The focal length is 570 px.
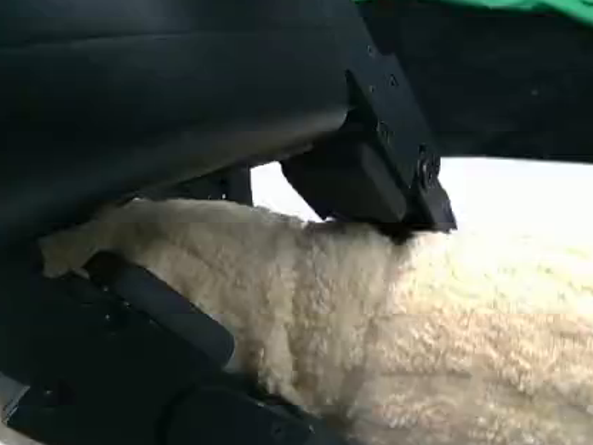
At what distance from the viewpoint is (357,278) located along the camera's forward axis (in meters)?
0.107

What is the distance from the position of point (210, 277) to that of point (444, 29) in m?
0.669

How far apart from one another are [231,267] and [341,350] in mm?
26

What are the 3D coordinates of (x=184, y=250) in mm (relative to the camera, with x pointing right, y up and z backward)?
(-21, -6, -112)

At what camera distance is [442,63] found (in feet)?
2.328

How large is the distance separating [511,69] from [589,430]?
0.676 metres

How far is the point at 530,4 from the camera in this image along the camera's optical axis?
67.2 centimetres

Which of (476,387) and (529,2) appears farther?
(529,2)

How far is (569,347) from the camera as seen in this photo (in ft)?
0.308

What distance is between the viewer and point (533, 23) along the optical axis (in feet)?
2.205

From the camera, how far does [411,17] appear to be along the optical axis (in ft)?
2.310

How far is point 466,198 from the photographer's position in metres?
0.417

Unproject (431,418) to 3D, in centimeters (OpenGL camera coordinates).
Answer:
(2.5, -3.6, -9.9)

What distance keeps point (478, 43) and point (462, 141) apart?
0.122 meters

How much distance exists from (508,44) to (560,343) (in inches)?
26.48

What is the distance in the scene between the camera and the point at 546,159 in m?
0.711

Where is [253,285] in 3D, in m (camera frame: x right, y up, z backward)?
(-0.008, -0.012, -0.108)

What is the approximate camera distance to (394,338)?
0.337 feet
